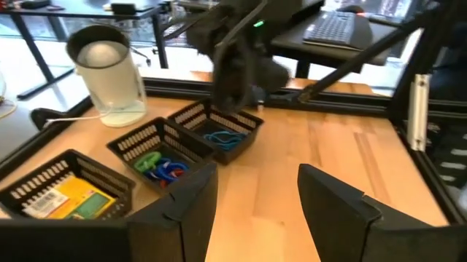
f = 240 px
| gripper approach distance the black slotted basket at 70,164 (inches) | 10 |
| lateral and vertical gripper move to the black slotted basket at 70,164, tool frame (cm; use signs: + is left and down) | (28, 12) |
